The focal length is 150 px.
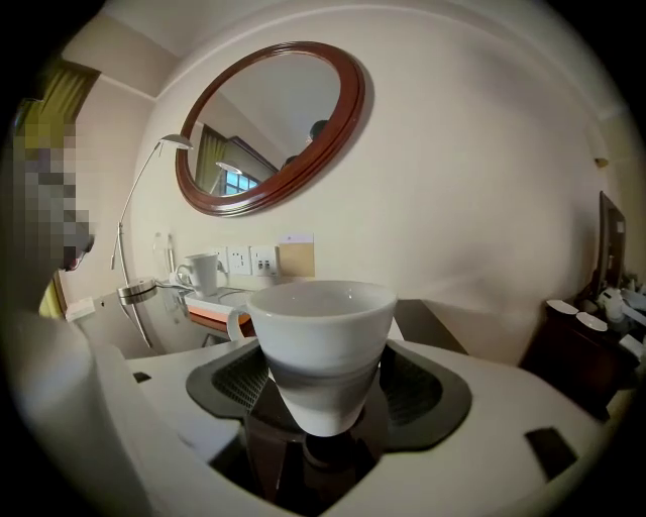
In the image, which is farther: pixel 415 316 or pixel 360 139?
pixel 360 139

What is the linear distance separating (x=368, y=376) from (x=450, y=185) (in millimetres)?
469

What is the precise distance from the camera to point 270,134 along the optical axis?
36.2 centimetres

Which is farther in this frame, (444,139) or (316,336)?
(444,139)

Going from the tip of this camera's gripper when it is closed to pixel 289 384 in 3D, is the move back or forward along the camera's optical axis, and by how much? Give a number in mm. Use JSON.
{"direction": "back", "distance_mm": 42}

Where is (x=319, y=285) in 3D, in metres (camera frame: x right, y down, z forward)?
(-0.004, 0.016, 0.106)

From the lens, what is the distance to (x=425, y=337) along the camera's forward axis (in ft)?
0.687

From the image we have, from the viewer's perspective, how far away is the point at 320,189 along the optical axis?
37.2 cm

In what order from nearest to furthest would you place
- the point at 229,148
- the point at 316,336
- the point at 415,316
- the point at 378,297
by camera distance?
the point at 316,336, the point at 378,297, the point at 415,316, the point at 229,148

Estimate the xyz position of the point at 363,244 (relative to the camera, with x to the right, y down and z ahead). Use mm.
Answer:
(97, -44, 374)

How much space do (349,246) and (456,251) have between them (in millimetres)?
292

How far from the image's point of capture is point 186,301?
0.929 feet

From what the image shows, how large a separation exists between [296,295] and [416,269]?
1.184ft

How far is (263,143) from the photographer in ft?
1.211

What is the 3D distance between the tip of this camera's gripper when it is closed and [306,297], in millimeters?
29

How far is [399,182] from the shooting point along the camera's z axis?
33.4 centimetres

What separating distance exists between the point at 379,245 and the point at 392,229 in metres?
0.052

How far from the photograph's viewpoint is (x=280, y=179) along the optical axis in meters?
0.362

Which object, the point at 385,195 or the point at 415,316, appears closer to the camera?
the point at 415,316

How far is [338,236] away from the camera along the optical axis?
383mm

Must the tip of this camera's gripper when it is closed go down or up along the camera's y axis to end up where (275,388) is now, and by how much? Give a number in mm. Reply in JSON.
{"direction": "down", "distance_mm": 93}

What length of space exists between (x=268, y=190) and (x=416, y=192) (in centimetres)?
38.3

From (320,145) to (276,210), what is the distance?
20.9 centimetres

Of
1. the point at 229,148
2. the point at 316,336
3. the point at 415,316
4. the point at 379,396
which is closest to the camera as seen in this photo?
the point at 316,336

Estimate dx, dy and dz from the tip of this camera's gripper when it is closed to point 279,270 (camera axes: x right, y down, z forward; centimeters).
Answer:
(-12.5, -3.1, 31.7)

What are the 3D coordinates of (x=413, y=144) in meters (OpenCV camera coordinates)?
(0.232, -0.310, 0.308)

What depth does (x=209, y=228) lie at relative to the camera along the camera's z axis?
458 mm
